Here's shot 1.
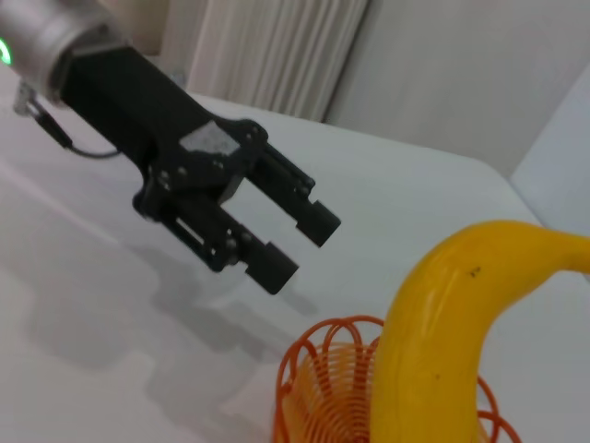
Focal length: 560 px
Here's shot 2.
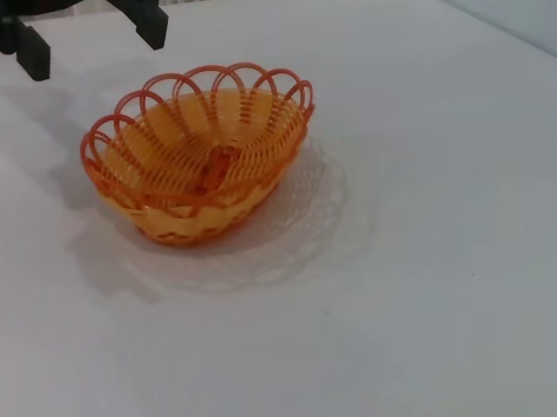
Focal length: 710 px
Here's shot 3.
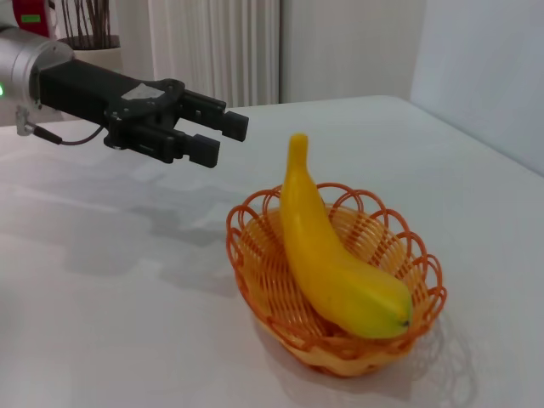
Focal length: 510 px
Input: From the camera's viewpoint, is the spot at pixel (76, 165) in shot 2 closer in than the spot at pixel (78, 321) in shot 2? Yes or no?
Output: no
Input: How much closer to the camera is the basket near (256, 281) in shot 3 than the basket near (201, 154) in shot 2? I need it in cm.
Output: 10.2 cm
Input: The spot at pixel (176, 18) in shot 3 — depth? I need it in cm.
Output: 161.3 cm
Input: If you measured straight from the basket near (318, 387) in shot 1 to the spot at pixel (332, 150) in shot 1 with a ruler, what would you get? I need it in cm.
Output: 31.6 cm
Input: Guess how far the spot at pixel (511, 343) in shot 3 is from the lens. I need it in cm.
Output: 31.7 cm
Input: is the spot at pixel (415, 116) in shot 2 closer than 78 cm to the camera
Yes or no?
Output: yes
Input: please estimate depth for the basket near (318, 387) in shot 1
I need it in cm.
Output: 29.2 cm
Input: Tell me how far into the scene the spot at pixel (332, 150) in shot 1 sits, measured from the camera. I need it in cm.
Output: 56.5 cm
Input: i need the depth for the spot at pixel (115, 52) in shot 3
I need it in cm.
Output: 188.4 cm
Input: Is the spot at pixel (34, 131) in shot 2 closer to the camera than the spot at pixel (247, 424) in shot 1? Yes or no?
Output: no
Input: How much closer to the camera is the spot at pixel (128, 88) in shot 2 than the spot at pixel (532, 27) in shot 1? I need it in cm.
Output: 39.9 cm
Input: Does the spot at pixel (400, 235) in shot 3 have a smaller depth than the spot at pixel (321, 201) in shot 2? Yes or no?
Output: yes
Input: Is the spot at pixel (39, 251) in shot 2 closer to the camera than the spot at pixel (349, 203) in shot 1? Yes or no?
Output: yes
